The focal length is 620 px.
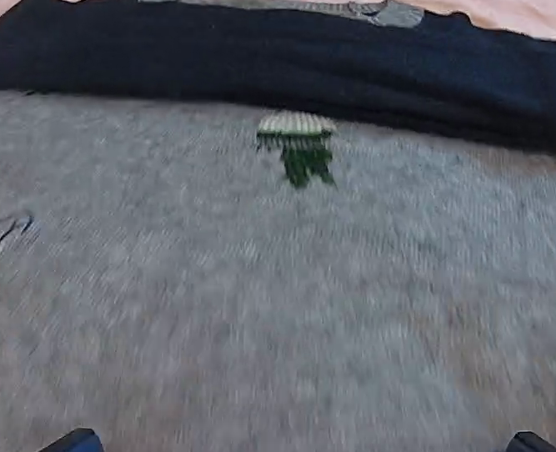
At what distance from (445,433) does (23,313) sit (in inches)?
5.17

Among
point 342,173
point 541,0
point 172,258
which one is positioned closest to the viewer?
point 172,258

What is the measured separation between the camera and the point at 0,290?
0.193 metres

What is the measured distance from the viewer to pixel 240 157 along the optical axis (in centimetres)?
26.1

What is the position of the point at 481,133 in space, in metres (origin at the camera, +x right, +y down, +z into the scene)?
(0.092, -0.044, 0.271)

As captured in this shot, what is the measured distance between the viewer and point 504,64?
318 mm

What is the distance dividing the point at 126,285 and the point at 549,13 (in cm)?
42.6

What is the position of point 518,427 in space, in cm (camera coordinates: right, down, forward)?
(6.3, 5.2, 14.8)

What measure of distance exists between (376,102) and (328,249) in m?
0.104

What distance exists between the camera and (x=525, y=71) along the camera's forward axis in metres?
0.312

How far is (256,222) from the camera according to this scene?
22.3 centimetres

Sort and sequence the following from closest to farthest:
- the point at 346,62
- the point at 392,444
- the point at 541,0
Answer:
1. the point at 392,444
2. the point at 346,62
3. the point at 541,0

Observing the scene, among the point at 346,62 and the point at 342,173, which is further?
the point at 346,62

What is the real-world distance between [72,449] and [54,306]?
0.265 feet

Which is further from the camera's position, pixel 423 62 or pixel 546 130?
pixel 423 62

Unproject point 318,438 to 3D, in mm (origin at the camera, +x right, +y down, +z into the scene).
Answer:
(10, 53, 148)

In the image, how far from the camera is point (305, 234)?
216 millimetres

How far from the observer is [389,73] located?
0.302 m

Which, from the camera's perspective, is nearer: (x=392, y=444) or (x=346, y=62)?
(x=392, y=444)

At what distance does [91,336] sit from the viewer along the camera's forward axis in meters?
0.176

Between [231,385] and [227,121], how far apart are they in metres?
0.159

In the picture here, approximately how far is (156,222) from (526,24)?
1.133 feet

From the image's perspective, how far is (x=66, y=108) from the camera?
31.0cm
